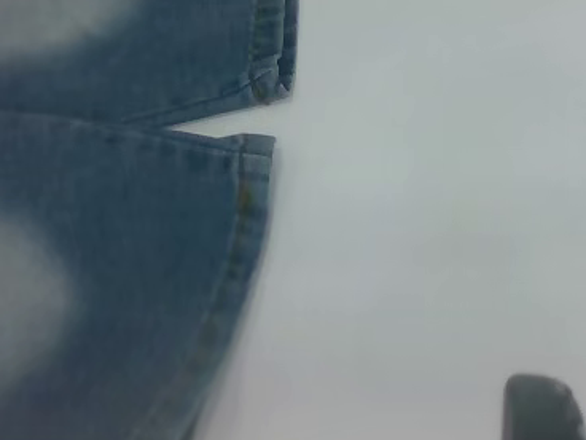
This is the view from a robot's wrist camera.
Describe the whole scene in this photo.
A blue denim garment with faded pale patches and stitched hems lies on the left side of a plain white surface. Two of its hemmed ends sit close together, with a narrow gap between them. A blurry dark grey rounded tip, probably part of the gripper, pokes in at the lower right corner.
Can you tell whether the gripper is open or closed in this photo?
No, it isn't clear.
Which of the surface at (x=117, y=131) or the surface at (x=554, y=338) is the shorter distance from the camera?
The surface at (x=554, y=338)
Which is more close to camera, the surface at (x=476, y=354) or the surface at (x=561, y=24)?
The surface at (x=476, y=354)
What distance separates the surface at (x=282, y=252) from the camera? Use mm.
About 483 mm
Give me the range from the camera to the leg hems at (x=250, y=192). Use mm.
About 497 mm
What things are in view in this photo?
A blue denim garment, a white surface and a dark grey rounded tip that is probably a gripper finger.
